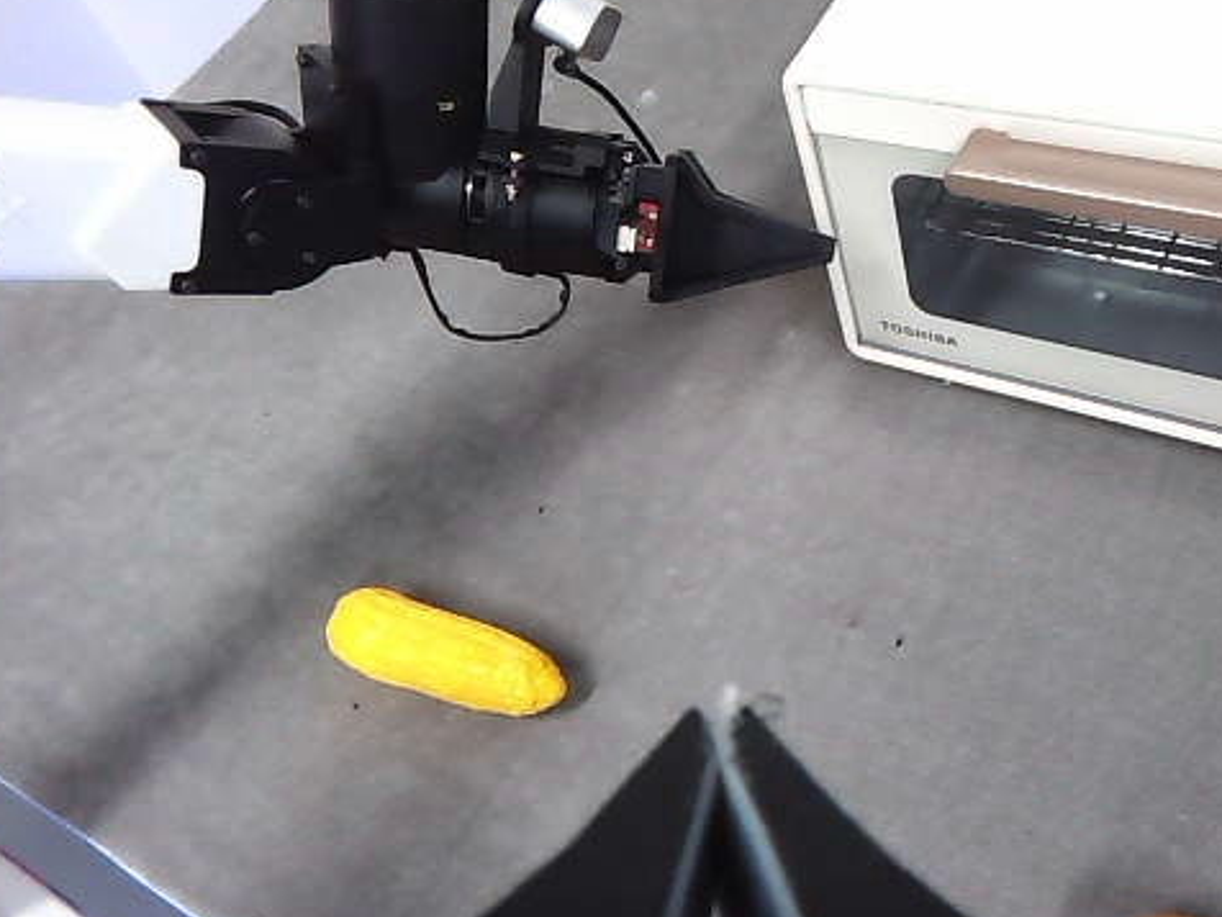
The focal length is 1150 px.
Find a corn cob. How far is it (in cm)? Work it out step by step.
Position in the image: (450, 656)
Opposite edges: (434, 696), (463, 613)
Size in the image = sqrt((463 - 434)**2 + (696 - 613)**2) = 88 px
Real size ~ 4.1 cm
Distance = focal length * real size / size in the image = 1150 * 4.1 / 88 = 53.6 cm
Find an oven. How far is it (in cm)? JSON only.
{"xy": [1164, 29], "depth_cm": 42.9}
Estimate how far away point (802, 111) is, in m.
0.481
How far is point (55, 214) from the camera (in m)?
0.399
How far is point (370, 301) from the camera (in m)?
0.764
